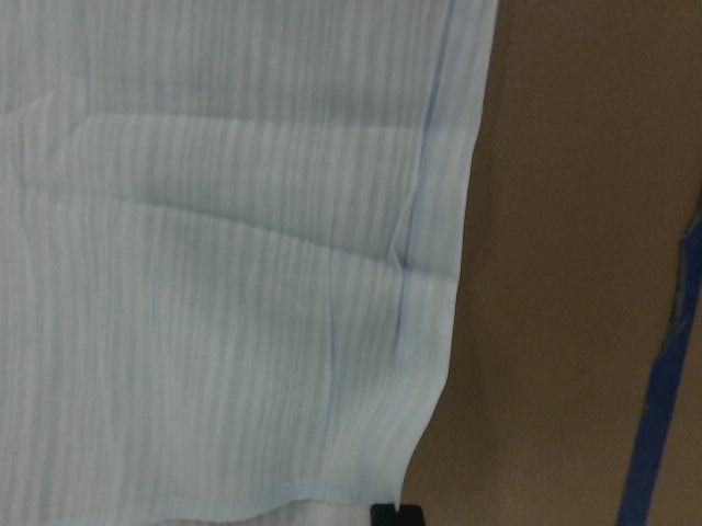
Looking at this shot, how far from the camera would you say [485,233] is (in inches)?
6.47

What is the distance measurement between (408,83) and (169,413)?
0.138 metres

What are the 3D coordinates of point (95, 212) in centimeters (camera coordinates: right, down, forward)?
(-8.6, -1.7, 17.0)

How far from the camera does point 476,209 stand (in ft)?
0.536

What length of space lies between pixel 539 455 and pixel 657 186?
0.317 feet

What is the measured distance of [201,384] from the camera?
0.579ft

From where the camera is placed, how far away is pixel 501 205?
0.534ft

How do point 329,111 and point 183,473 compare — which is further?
point 183,473

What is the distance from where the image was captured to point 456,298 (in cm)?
16.7

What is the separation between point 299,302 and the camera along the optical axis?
17.0cm

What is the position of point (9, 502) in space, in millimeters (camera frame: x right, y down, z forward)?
(-128, 90, 188)

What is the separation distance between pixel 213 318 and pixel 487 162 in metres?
0.104

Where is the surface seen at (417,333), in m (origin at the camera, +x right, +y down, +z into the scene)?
(0.022, 0.024, 0.168)

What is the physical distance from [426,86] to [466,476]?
0.132m

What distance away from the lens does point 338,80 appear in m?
0.160

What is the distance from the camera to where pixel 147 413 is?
17.9 cm

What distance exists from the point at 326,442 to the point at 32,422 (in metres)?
0.107

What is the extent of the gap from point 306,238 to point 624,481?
5.40 inches

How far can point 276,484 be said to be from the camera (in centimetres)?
18.0
